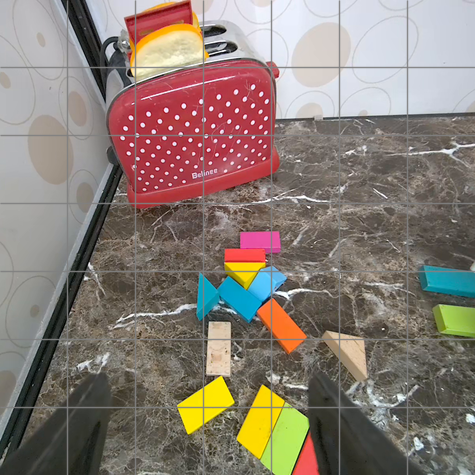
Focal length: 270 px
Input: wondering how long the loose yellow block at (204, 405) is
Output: About 60 mm
